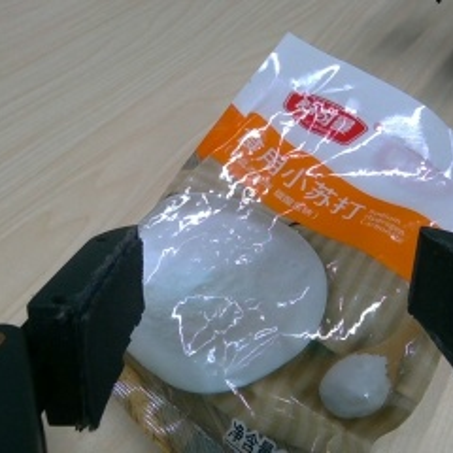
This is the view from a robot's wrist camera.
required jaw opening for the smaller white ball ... 2.6 centimetres
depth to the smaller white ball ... 14.3 centimetres
